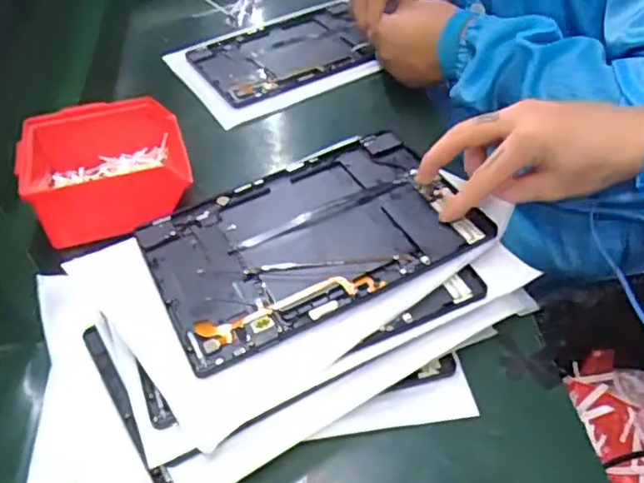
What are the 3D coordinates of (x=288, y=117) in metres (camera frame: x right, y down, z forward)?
(-0.036, -0.132, 0.663)

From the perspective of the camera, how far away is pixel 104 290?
45.7 cm

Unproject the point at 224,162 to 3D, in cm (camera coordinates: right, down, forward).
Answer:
(-9.7, -7.8, 61.7)

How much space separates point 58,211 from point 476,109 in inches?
14.84

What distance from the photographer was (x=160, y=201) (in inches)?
20.38

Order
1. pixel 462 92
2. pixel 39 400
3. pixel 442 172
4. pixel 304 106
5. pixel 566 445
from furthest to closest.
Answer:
pixel 304 106 → pixel 462 92 → pixel 442 172 → pixel 39 400 → pixel 566 445

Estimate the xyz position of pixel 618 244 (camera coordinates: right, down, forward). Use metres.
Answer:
(0.364, 0.004, 0.762)

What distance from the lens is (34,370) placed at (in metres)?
0.434

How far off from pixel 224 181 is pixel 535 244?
1.236 ft

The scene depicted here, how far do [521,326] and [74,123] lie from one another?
42.8 cm

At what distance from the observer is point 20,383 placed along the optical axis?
0.429 metres

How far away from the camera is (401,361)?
0.404 meters

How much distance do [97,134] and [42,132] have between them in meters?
0.048

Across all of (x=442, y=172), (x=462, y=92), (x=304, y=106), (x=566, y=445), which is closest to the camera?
(x=566, y=445)

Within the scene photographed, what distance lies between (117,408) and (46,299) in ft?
0.354

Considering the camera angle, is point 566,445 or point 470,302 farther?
point 470,302

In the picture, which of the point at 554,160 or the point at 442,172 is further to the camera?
the point at 442,172

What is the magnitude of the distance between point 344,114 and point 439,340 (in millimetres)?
329

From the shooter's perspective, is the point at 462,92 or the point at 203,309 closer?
the point at 203,309

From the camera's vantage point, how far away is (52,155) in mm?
582

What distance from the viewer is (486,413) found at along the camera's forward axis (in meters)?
0.393

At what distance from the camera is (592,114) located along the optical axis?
433 mm

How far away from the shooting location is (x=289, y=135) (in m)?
0.647
